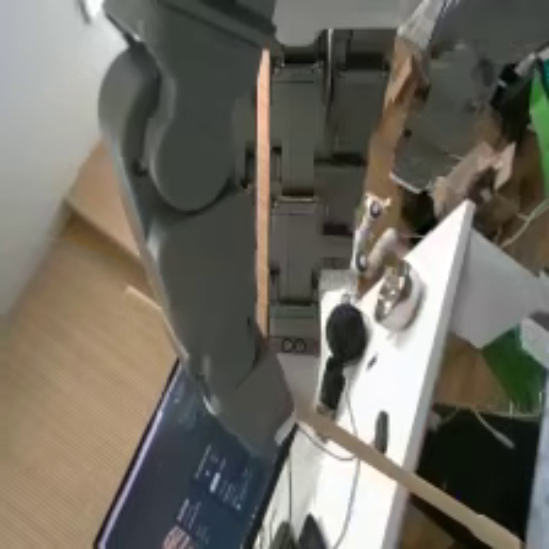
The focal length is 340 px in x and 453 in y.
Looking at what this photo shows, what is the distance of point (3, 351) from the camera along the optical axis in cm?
228.4

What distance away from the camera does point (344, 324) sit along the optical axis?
84.6 centimetres

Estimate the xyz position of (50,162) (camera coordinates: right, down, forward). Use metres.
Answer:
(-1.438, -0.525, 2.101)

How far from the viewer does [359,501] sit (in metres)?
0.554

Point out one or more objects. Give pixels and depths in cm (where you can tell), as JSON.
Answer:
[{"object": "chopstick", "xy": [412, 479]}, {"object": "white table", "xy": [403, 368], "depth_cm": 60.0}]

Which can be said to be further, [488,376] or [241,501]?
[488,376]

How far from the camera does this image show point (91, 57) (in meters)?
2.012

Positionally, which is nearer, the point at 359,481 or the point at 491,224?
the point at 359,481

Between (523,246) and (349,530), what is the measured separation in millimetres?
1522

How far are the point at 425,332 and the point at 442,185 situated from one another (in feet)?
5.952

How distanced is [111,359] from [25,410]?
1.858ft

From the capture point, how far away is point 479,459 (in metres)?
0.693

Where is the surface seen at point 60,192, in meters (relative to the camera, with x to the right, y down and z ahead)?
(-1.512, -0.423, 2.310)

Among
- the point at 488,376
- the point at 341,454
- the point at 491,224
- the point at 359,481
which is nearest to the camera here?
the point at 359,481

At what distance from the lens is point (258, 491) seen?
2.518 feet

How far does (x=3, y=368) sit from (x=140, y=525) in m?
2.154

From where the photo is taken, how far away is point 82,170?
8.040 ft

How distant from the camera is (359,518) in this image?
0.531 m
